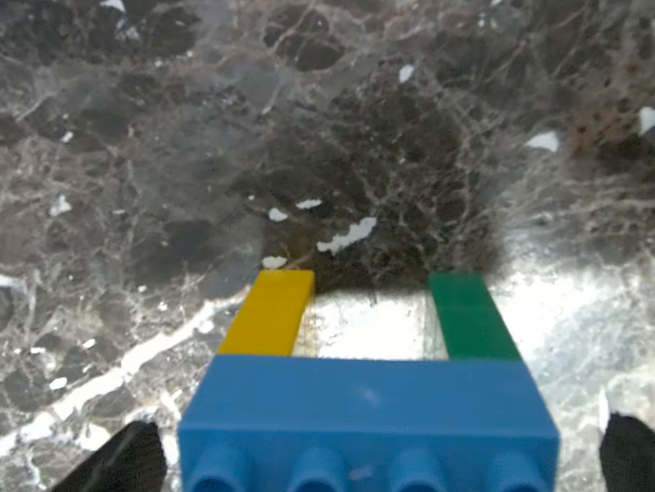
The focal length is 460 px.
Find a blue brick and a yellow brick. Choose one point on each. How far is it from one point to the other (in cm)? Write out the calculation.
Blue brick: pixel (370, 403), depth ≈ 7.9 cm
Yellow brick: pixel (266, 312), depth ≈ 10.8 cm
Gap in the image plane ≈ 2.6 cm
Depth gap = 10.8 - 7.9 = 2.9 cm
Total distance = sqrt(gap in the image plane^2 + depth gap^2) = sqrt(2.6^2 + 2.9^2) = 3.9 cm
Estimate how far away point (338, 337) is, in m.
0.14
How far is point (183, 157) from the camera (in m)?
0.12
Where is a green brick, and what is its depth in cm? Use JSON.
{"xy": [475, 321], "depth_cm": 10.7}
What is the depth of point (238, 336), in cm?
9.9
